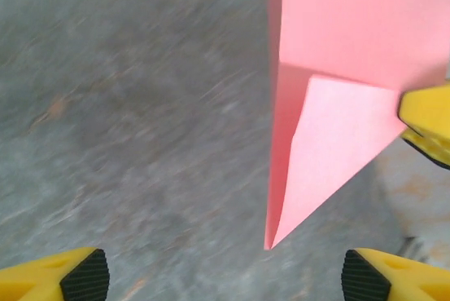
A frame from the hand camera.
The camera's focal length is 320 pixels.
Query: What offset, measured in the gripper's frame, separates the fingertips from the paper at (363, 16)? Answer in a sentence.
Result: Along the gripper's own axes, the paper at (363, 16) is offset from the fingertips by 0.08 metres to the right, 0.06 metres up and 0.13 metres forward.
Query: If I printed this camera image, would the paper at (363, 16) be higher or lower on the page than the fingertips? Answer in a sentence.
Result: In the camera image, the paper at (363, 16) appears higher than the fingertips.
